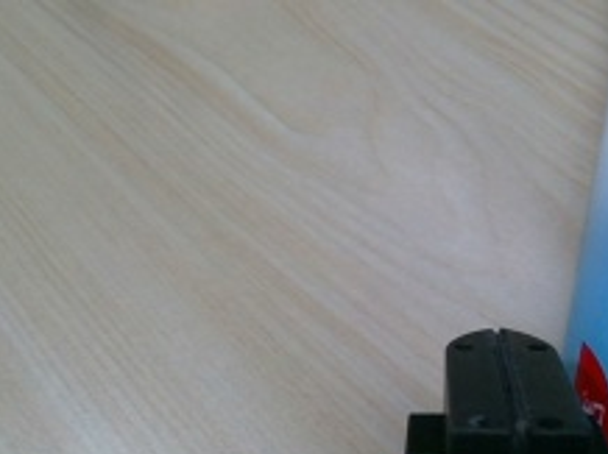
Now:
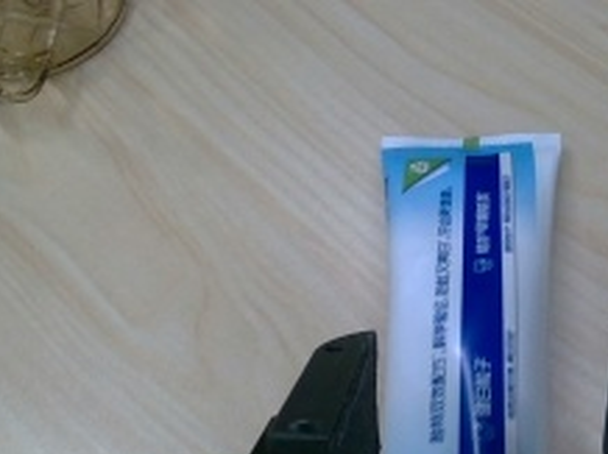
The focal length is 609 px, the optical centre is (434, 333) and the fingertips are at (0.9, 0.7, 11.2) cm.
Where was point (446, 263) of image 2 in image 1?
out of view
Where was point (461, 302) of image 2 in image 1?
out of view
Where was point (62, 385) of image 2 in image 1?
[221, 191]
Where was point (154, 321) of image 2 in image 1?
[320, 127]
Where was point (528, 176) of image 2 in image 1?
out of view
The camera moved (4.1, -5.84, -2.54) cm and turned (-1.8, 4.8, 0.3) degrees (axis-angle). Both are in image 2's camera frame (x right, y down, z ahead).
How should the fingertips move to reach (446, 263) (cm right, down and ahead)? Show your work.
Match in image 1: out of view, so can't triangulate
Estimated depth ≈ 16.4 cm
Right of the camera = (x - centre x) × depth / focal length = (446 - 434) × 16.4 / 609 = 0.3 cm
Down from the camera = (y - centre y) × depth / focal length = (263 - 333) × 16.4 / 609 = -1.9 cm
From the fingertips = (right, down, depth) - fingertips = (0.3, -1.9, 16.4) - (0.9, 0.7, 11.2) = (-0.6, -2.6, 5.2) cm
Is that point where the fingertips would close? no
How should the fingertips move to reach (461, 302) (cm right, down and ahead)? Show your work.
Match in image 1: out of view, so can't triangulate
Estimated depth ≈ 15.7 cm
Right of the camera = (x - centre x) × depth / focal length = (461 - 434) × 15.7 / 609 = 0.7 cm
Down from the camera = (y - centre y) × depth / focal length = (302 - 333) × 15.7 / 609 = -0.8 cm
From the fingertips = (right, down, depth) - fingertips = (0.7, -0.8, 15.7) - (0.9, 0.7, 11.2) = (-0.2, -1.5, 4.5) cm
Is that point where the fingertips would close? no
